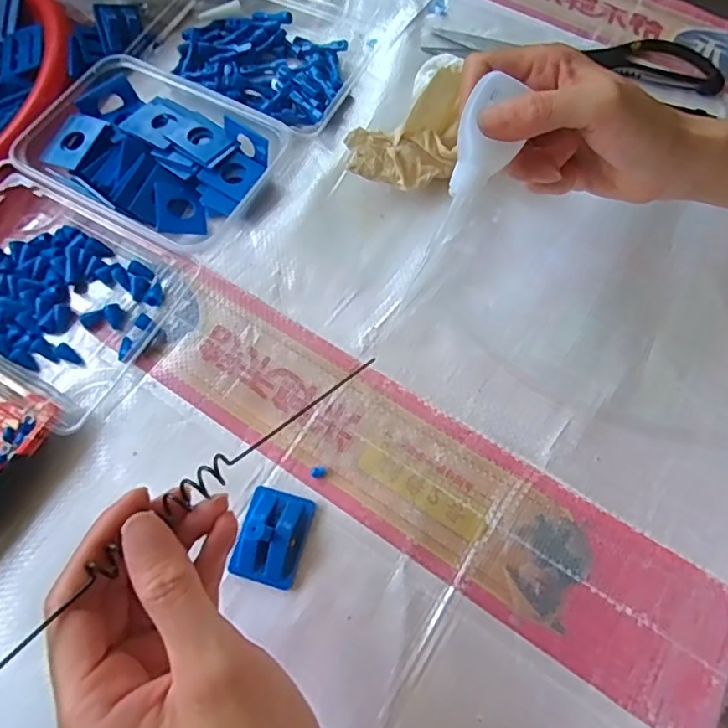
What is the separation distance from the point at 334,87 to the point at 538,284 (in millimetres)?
214

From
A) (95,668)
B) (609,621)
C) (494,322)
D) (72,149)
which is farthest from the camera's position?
(72,149)

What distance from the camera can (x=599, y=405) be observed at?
343 millimetres

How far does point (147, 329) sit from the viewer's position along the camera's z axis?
381mm

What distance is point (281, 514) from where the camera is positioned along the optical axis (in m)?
0.330

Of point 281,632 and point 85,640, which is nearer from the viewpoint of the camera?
point 85,640

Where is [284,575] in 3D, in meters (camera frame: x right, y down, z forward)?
(-0.039, 0.104, 0.325)

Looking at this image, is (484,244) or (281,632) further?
(484,244)

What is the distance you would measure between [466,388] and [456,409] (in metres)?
0.014

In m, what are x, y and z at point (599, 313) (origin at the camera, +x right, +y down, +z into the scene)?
(0.149, -0.033, 0.359)

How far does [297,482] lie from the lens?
1.134 feet

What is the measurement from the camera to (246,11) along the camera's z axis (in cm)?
45.0

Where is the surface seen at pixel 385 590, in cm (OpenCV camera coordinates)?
(1.3, 11.3, 32.5)

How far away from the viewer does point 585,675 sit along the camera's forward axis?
0.305 metres

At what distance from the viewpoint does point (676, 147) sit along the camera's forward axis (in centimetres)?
27.1

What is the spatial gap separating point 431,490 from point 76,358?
23.3 centimetres

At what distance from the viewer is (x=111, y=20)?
0.437 m

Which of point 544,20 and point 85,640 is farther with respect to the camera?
point 544,20

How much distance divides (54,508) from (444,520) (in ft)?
0.711

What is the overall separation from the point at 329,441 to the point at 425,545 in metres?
0.076

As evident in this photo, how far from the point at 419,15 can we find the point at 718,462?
15.57 inches

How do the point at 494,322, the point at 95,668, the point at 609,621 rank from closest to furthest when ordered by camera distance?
1. the point at 95,668
2. the point at 609,621
3. the point at 494,322

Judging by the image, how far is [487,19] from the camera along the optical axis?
44.1cm
